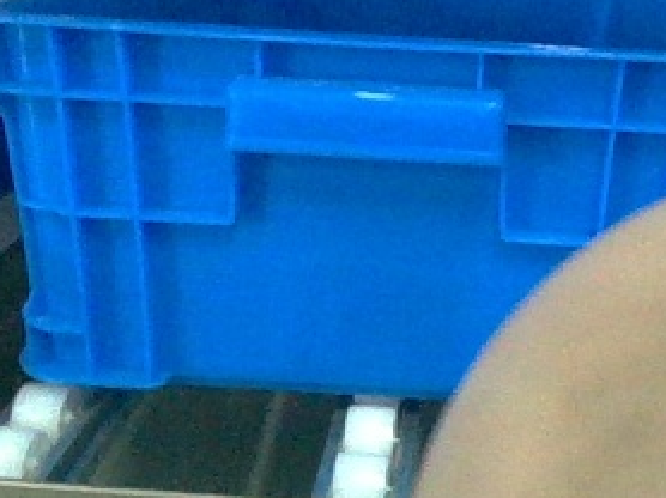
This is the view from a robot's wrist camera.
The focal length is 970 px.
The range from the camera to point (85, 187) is 40.2cm.
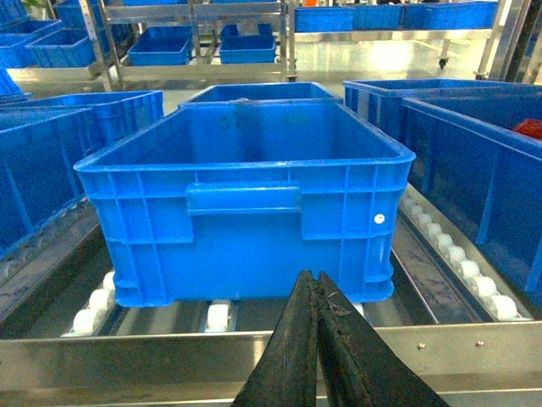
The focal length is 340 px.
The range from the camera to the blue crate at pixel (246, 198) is 30.0cm.
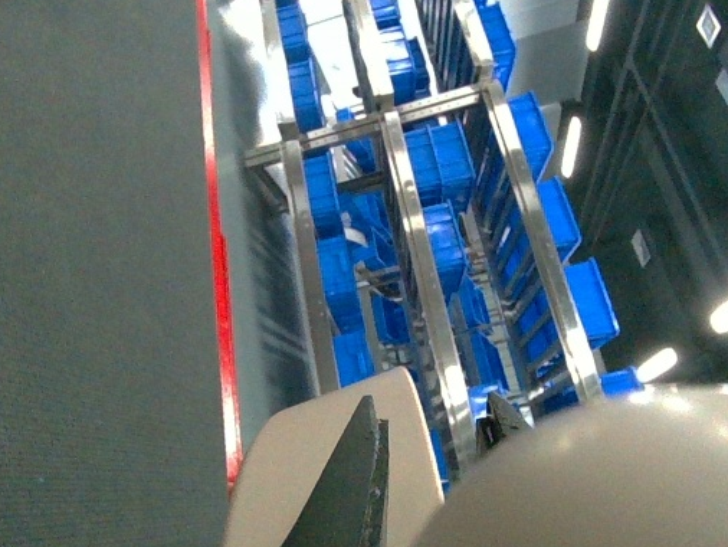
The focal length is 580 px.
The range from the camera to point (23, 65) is 32.6cm.
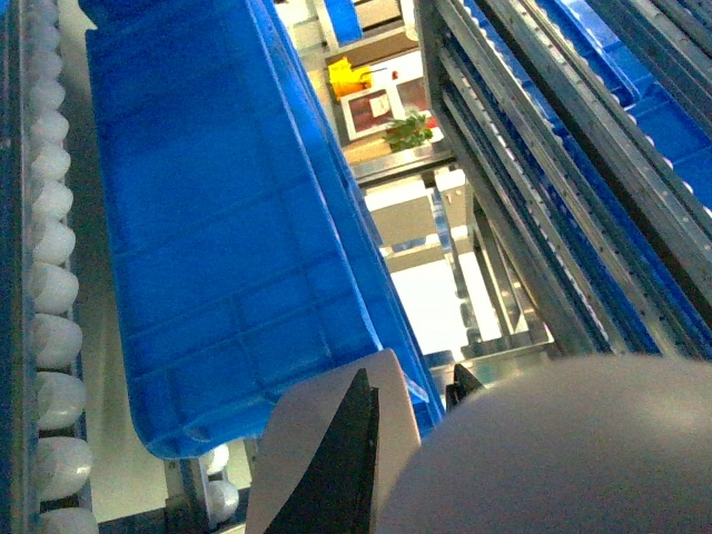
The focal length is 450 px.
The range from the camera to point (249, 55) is 35.7cm.
